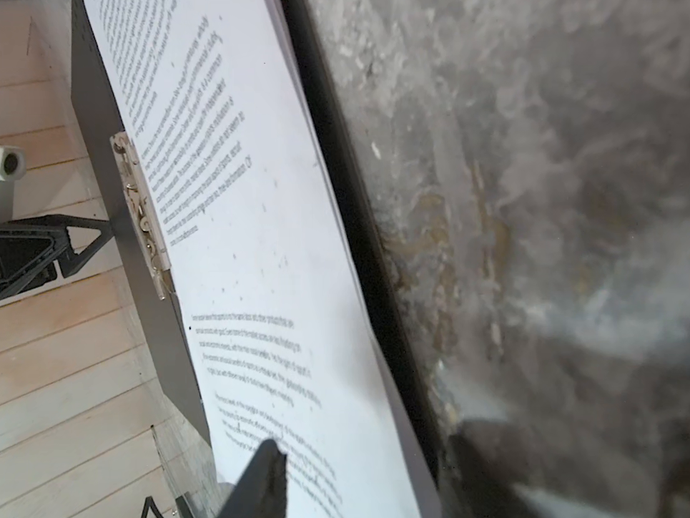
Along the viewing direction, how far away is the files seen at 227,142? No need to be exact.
approximately 14 cm
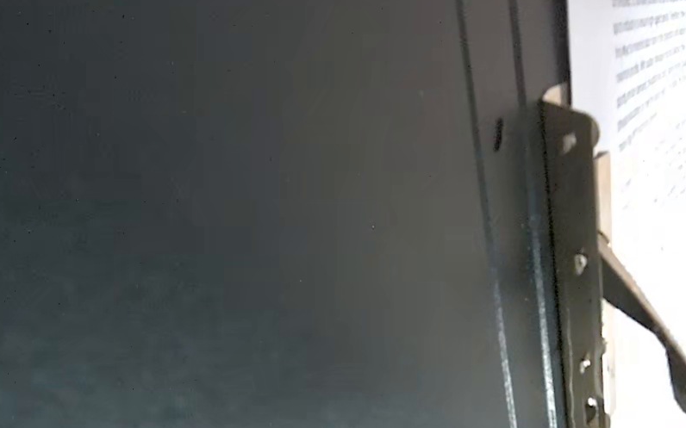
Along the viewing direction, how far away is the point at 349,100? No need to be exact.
approximately 7 cm
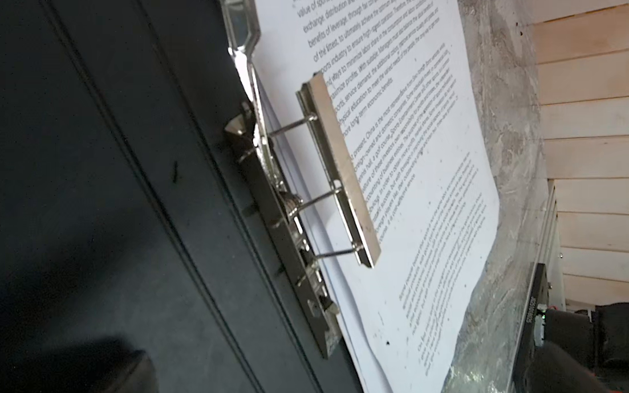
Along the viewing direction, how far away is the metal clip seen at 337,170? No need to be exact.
approximately 13 cm
